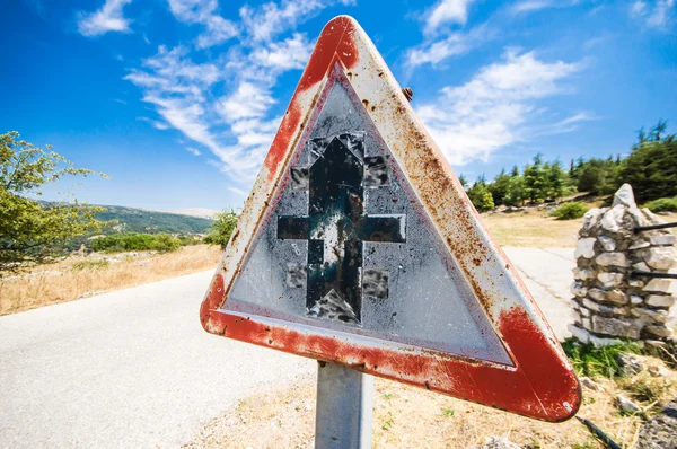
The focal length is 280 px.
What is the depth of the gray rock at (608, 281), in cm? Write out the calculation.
Edge pixels: (596, 277), (622, 278)
Physical size ≈ 28.4 cm
Size in pixels = √((622 - 596)² + (278 - 277)²) = 26 px
Distance from the camera = focal length · physical size / size in pixels = 280 · 28.4 / 26 = 305.8 cm
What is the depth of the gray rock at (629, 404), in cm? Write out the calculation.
Edge pixels: (617, 395), (638, 412)
Physical size ≈ 21.0 cm
Size in pixels = √((638 - 617)² + (412 - 395)²) = 27 px
Distance from the camera = focal length · physical size / size in pixels = 280 · 21.0 / 27 = 217.8 cm
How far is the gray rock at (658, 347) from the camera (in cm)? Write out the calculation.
Edge pixels: (643, 344), (669, 347)
Physical size ≈ 26.3 cm
Size in pixels = √((669 - 643)² + (347 - 344)²) = 26 px
Distance from the camera = focal length · physical size / size in pixels = 280 · 26.3 / 26 = 283.2 cm
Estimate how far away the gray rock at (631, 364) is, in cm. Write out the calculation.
Edge pixels: (617, 364), (643, 364)
Physical size ≈ 24.6 cm
Size in pixels = 643 - 617 = 26 px
Distance from the camera = focal length · physical size / size in pixels = 280 · 24.6 / 26 = 264.9 cm
